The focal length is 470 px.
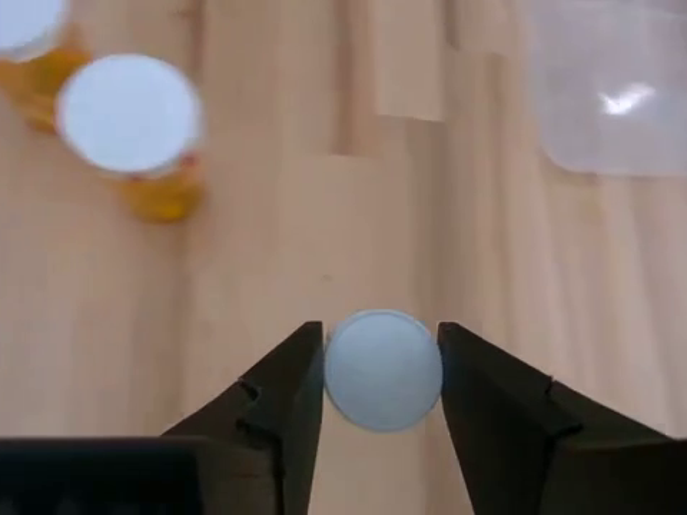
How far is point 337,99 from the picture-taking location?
0.827 feet

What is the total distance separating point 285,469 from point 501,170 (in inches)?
9.34

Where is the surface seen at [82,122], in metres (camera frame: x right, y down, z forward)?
(-0.087, -0.045, 0.154)

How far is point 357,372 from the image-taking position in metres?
0.100

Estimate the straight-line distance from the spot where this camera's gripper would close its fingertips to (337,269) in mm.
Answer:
122

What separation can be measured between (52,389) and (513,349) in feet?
0.704

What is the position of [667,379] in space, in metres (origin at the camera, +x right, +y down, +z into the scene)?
(0.179, 0.068, 0.254)

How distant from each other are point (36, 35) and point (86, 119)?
0.037m

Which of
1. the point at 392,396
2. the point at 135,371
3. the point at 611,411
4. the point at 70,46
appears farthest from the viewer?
the point at 135,371

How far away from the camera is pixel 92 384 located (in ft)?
0.639

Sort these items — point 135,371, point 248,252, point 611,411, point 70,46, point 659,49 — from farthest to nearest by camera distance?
point 659,49 > point 248,252 > point 135,371 > point 70,46 > point 611,411

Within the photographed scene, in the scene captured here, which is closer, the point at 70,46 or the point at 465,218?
the point at 70,46

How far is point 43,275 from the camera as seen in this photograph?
20.1cm

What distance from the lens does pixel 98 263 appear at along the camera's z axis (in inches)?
8.14

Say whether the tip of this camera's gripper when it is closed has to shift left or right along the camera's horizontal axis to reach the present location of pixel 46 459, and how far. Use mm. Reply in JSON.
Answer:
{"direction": "left", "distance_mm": 32}

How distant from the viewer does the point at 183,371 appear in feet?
0.668

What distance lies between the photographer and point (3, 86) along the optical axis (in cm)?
18.4

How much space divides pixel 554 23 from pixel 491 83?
0.071m

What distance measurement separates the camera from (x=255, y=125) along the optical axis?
23.9cm

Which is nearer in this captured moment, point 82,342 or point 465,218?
point 82,342

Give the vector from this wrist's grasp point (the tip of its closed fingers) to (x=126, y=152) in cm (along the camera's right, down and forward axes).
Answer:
(-8.3, -5.4, 4.6)

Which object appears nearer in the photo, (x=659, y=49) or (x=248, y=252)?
(x=248, y=252)

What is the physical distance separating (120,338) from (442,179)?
0.586 feet

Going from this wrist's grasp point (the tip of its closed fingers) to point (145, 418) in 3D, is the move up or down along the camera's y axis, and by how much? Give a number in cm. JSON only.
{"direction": "down", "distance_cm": 4.9}

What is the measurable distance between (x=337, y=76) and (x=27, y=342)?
0.198 meters

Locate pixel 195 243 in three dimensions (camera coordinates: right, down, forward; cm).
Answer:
(-7.0, -0.6, 21.8)

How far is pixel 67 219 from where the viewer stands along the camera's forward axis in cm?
20.8
